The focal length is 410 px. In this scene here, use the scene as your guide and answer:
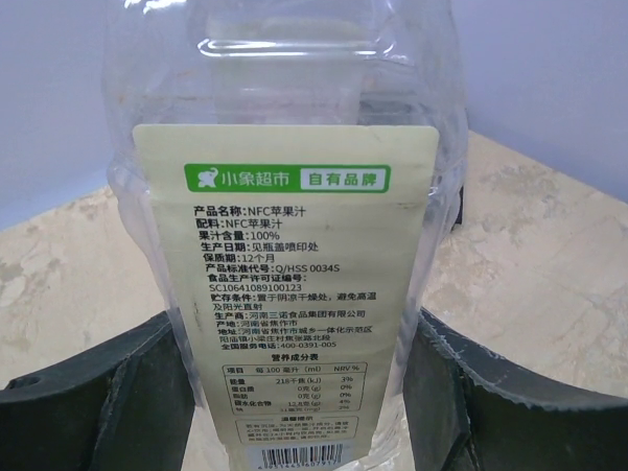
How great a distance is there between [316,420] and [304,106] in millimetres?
88

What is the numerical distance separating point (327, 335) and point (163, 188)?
0.050 m

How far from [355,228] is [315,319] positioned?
26 mm

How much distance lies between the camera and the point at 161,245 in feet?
0.252

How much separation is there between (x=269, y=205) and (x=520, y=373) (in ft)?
0.191

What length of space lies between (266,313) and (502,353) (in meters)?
0.398

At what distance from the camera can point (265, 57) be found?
0.070 meters

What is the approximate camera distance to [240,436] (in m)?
0.126

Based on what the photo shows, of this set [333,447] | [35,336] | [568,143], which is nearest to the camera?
[333,447]

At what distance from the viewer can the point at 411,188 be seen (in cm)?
7.2

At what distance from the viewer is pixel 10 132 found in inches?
20.51

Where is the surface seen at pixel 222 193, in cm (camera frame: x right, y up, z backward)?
(-1.6, 0.7, -7.1)

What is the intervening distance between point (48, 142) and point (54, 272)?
7.41 inches

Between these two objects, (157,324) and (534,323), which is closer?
(157,324)

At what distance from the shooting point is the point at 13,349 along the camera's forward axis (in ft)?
1.375

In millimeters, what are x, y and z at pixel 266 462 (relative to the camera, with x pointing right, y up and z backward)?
(-16, -76, -135)

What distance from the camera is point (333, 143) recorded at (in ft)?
0.220

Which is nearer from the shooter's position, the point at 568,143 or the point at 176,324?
the point at 176,324

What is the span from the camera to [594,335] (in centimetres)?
42.9

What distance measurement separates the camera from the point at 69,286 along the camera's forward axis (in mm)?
476

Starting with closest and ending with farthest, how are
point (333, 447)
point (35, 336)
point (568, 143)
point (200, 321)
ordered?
point (200, 321), point (333, 447), point (35, 336), point (568, 143)

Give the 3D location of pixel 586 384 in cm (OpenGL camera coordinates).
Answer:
(27.0, -14.8, -39.1)
